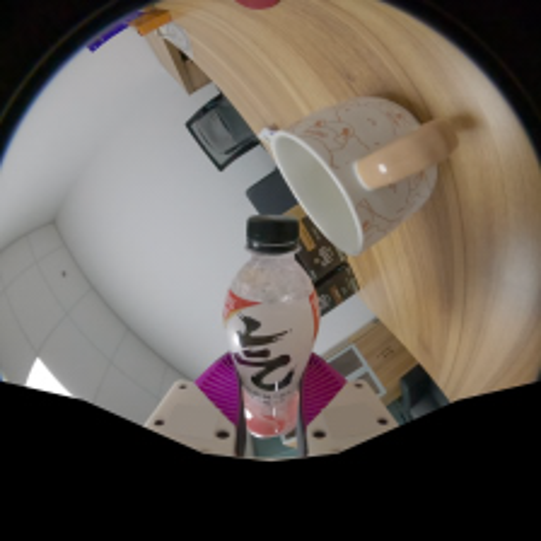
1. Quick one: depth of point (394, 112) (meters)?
0.073 meters
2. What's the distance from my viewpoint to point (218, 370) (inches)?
4.3 inches
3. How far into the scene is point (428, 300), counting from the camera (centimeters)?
21.0 centimeters
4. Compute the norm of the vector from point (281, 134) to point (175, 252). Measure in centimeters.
171.0 centimeters
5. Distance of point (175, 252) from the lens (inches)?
63.3 inches
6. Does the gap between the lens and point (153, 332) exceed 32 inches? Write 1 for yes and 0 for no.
1
